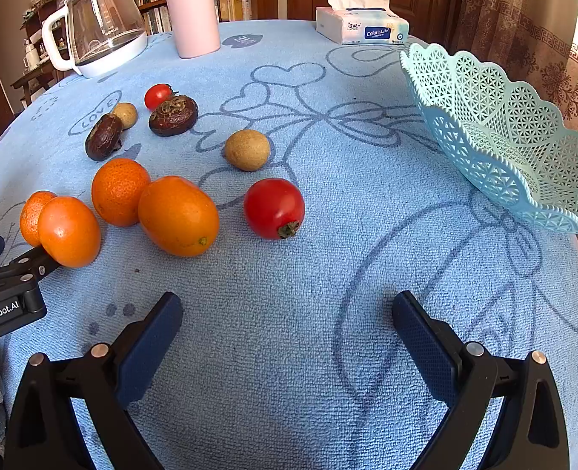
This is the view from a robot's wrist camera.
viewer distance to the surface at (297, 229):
12.3 centimetres
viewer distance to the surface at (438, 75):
18.4 centimetres
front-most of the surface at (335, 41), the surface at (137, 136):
the surface at (137, 136)
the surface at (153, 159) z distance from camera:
16.6 centimetres
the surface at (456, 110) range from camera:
19.2 centimetres
